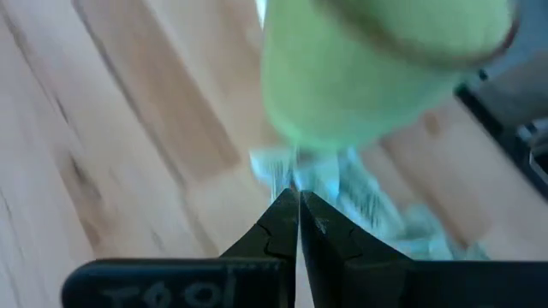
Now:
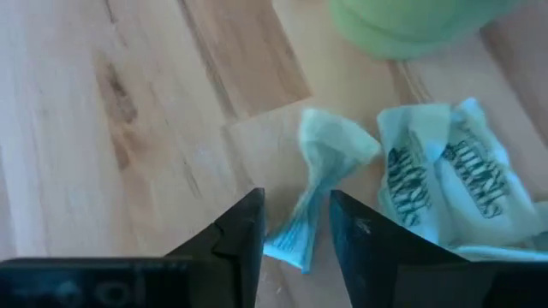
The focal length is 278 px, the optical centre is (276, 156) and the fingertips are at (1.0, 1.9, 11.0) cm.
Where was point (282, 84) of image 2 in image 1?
[221, 155]
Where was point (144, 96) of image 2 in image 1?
[106, 182]
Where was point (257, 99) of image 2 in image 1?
[202, 169]
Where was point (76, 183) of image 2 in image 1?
[51, 266]
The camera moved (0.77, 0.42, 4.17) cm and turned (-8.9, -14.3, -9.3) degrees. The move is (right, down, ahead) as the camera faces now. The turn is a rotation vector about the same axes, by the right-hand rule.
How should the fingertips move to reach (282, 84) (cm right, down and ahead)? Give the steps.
In image 1: (221, 155)
Lens distortion: small
Corrected for the turn = (221, 155) rotated by (8.9, 14.3, 9.3) degrees = (295, 109)
Disparity in y = 109 - 84 = 25 px
Pixels from centre = 109 - 156 = -47 px
Depth = (focal length * move down - pixels from centre * move ahead) / disparity = (278 * 0.42 - (-47) * 4.17) / 25 = (116.76 - (-195.99)) / 25 = 312.75 / 25 = 12.5 cm
Right of the camera = (x - centre x) * depth / focal length = (282 - 276) * 12.5 / 278 = 0.3 cm
Down from the camera = (y - centre y) * depth / focal length = (84 - 156) * 12.5 / 278 = -3.2 cm
From the fingertips = (right, down, depth) - fingertips = (0.3, -3.2, 12.5) - (1.0, 1.9, 11.0) = (-0.7, -5.1, 1.5) cm
Between the fingers? no
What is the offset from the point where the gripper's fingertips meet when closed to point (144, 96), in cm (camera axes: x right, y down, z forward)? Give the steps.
In image 1: (106, 182)
Lens distortion: small
Corrected for the turn = (106, 182) rotated by (8.9, 14.3, 9.3) degrees = (191, 119)
Disparity in x = 191 - 144 = 47 px
Pixels from centre = 191 - 276 = -85 px
Depth = (focal length * move right - pixels from centre * move ahead) / disparity = (278 * 0.77 - (-85) * 4.17) / 47 = (214.06 - (-354.45)) / 47 = 568.51 / 47 = 12.1 cm
Right of the camera = (x - centre x) * depth / focal length = (144 - 276) * 12.1 / 278 = -5.7 cm
Down from the camera = (y - centre y) * depth / focal length = (96 - 156) * 12.1 / 278 = -2.6 cm
From the fingertips = (right, down, depth) - fingertips = (-5.7, -2.6, 12.1) - (1.0, 1.9, 11.0) = (-6.7, -4.5, 1.1) cm
Between the fingers? no
